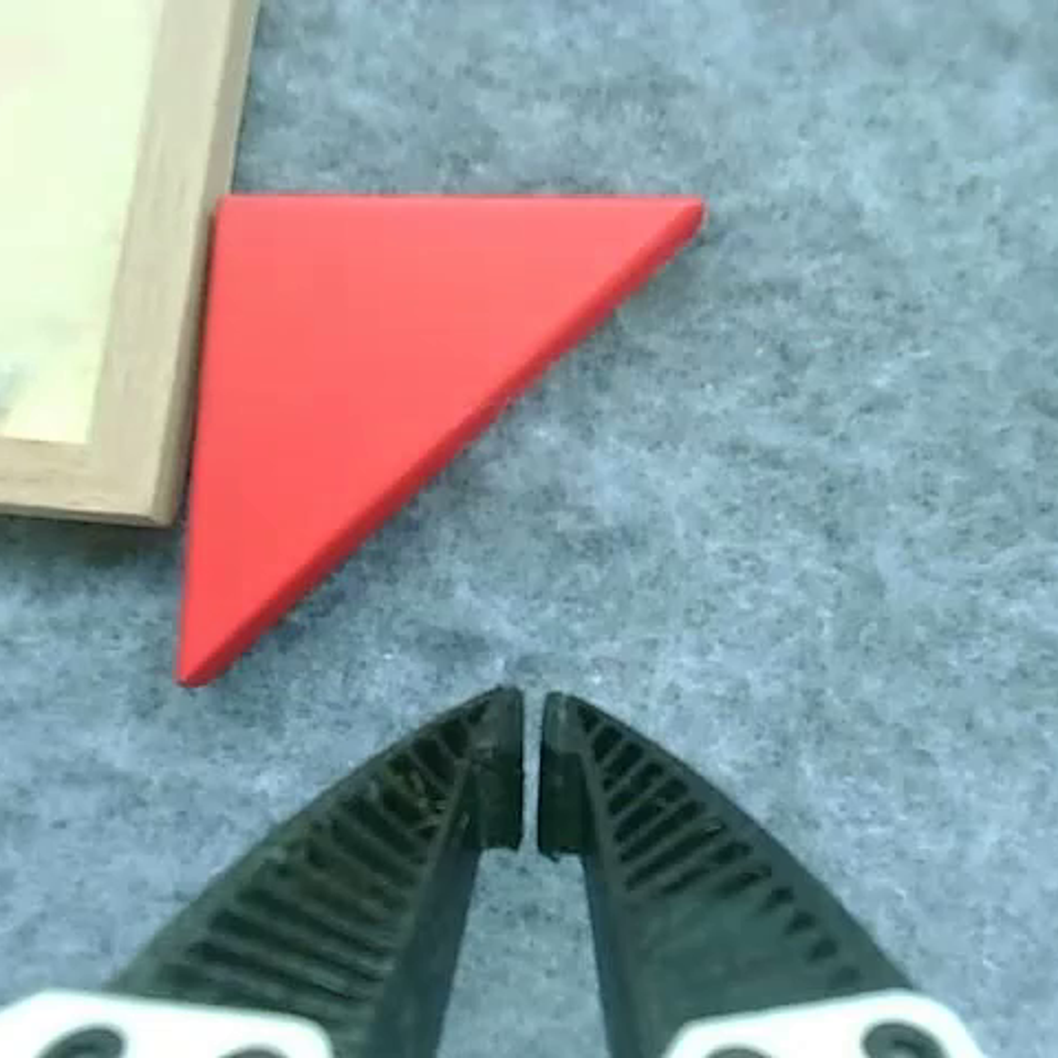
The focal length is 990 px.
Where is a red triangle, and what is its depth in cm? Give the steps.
Pixel: (375, 325)
Opposite edges: (222, 205), (452, 454)
Apparent size = √((452 - 222)² + (454 - 205)²) = 339 px
Real size ≈ 4.8 cm
Depth = focal length × real size / apparent size = 990 × 4.8 / 339 = 14.0 cm
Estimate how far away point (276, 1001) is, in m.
0.079
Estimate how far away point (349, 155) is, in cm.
14.9
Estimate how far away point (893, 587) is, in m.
0.140
